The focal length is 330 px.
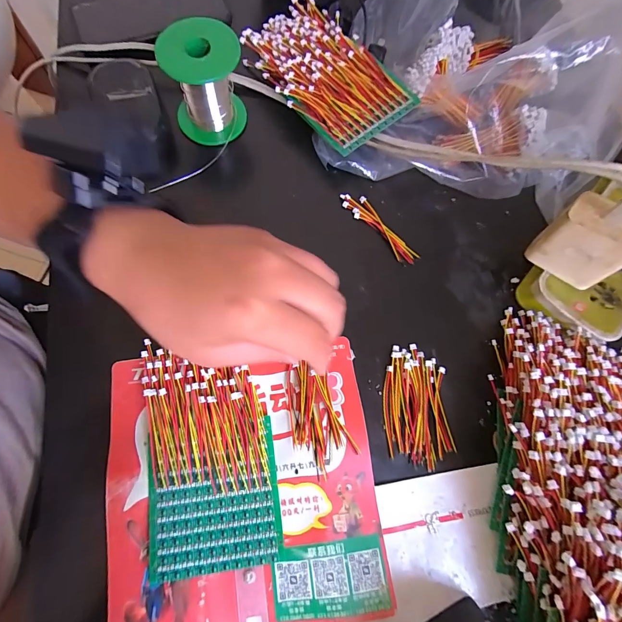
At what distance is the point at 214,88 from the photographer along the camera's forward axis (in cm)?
28.1

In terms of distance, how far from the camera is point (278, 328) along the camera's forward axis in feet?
0.53

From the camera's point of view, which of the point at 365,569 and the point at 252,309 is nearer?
the point at 252,309

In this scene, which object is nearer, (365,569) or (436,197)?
(365,569)

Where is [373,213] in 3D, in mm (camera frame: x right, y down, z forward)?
(58, -92, 320)

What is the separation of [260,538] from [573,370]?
0.861 ft

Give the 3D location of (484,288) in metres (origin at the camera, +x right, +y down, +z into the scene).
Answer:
(0.158, -0.021, 0.319)

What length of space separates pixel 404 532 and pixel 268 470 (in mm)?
112

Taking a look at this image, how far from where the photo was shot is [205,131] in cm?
31.8

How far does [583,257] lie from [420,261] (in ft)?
0.38

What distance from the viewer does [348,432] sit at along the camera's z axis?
26.1 cm

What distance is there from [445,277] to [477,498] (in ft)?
0.60

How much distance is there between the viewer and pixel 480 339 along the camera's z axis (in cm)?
30.6

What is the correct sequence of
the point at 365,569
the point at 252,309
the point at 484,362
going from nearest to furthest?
the point at 252,309 < the point at 365,569 < the point at 484,362

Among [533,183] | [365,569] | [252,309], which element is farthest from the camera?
[533,183]

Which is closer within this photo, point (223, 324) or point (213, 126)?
point (223, 324)

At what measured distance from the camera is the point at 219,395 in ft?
0.83

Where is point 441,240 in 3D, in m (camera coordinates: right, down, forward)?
(0.123, -0.068, 0.328)

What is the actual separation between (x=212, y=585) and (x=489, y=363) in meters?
0.28

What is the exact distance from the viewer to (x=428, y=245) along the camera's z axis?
1.063 feet

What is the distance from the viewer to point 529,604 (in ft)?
0.79

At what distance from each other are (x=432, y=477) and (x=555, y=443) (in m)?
0.09

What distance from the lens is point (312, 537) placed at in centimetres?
24.2
